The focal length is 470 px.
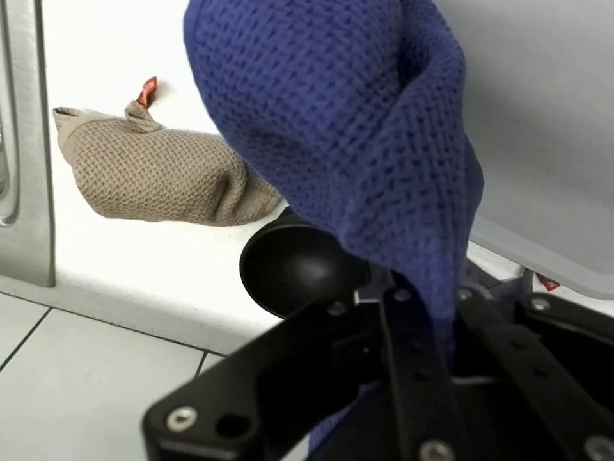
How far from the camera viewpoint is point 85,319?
1.985ft

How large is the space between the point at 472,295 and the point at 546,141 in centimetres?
31.5

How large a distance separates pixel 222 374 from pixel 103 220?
0.46m

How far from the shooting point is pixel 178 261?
0.53 metres

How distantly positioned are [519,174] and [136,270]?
1.381 ft

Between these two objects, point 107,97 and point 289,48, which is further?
point 107,97

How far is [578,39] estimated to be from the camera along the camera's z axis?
33.5cm

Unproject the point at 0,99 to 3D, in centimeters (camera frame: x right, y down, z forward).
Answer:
(-28.8, -12.3, 44.6)

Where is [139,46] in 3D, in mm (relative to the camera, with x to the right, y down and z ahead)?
(-139, -154, 392)

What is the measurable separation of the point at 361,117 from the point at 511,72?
287 mm

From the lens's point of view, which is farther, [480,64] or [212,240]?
[212,240]

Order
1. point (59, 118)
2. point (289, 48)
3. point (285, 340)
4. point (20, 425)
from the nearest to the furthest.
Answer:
1. point (285, 340)
2. point (289, 48)
3. point (59, 118)
4. point (20, 425)

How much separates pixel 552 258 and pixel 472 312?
0.38m

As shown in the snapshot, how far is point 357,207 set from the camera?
0.413ft

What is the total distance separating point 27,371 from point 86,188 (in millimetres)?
292

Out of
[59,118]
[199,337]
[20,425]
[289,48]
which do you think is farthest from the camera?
[199,337]

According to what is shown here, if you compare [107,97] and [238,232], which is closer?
[107,97]

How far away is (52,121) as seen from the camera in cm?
44.8

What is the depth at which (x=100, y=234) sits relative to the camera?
0.52 m

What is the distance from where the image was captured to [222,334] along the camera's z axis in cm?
59.2

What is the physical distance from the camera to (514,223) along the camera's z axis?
1.418 ft

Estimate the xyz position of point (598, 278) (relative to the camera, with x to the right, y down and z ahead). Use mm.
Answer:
(285, 47, 447)

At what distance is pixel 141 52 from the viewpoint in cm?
39.5
